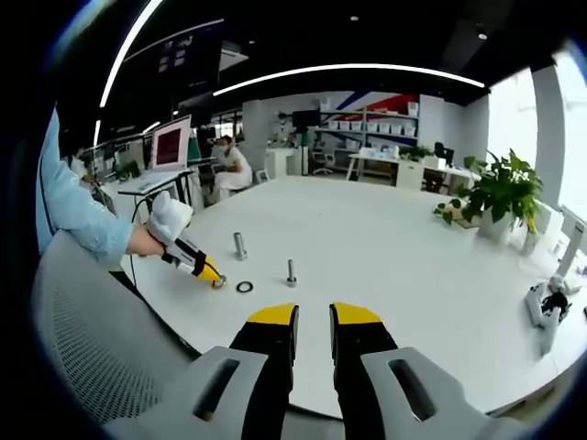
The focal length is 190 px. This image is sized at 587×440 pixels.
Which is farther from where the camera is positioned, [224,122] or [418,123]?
[224,122]

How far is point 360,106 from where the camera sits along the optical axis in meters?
4.82

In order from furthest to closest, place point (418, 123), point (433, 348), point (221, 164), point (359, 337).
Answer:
1. point (418, 123)
2. point (221, 164)
3. point (433, 348)
4. point (359, 337)

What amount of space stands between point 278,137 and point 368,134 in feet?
8.22

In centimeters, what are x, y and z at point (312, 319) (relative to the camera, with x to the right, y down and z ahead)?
(0.8, 17.2, 29.9)

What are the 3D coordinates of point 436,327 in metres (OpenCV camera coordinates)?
(0.229, 0.195, 0.249)

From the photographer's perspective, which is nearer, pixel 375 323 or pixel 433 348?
pixel 375 323

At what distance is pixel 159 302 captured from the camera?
0.29 meters

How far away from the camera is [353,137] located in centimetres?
505.6

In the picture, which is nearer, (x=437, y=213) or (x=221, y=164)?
(x=437, y=213)

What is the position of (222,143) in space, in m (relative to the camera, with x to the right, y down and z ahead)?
(-1.136, -1.000, 2.291)

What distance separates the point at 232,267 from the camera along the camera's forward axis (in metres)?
0.42

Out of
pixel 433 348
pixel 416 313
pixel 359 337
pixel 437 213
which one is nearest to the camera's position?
pixel 359 337

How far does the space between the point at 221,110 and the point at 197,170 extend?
5336 mm

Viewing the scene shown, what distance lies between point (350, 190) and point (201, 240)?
772 millimetres

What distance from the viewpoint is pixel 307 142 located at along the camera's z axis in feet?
13.36

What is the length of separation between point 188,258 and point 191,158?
1810mm

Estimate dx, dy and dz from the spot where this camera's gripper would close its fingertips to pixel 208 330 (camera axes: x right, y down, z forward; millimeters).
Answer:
(-178, 134, 130)

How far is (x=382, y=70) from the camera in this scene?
12.276 ft

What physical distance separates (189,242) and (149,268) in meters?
0.21

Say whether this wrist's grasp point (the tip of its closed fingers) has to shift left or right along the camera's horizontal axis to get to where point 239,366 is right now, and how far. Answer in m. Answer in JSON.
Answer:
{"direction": "left", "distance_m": 0.033}

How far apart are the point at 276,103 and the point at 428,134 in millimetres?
4759

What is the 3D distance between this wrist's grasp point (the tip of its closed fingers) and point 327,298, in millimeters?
237

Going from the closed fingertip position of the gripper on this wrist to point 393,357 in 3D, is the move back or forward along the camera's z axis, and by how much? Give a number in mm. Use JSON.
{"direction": "back", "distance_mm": 73}

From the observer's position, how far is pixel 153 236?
0.851 ft

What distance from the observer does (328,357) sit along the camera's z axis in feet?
0.75

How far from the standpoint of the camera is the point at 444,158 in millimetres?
2762
